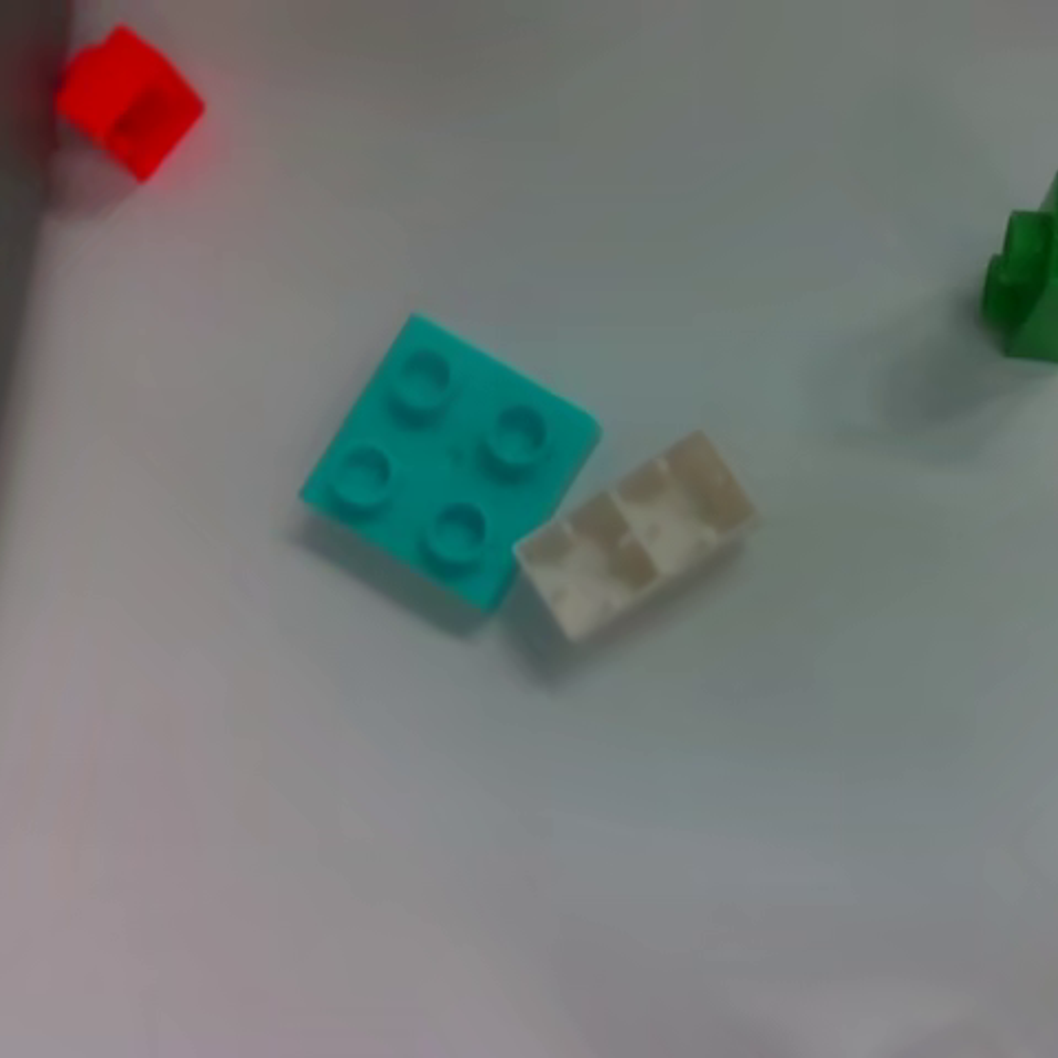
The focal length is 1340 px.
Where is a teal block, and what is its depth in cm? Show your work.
Pixel: (446, 470)
Edge pixels: (392, 559), (510, 367)
Apparent size = sqrt((510 - 392)**2 + (559 - 367)**2) = 225 px
Real size ~ 3.1 cm
Depth = focal length * real size / apparent size = 1340 * 3.1 / 225 = 18.5 cm
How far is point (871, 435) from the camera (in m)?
0.194
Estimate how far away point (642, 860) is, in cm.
18.7
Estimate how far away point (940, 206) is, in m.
0.198
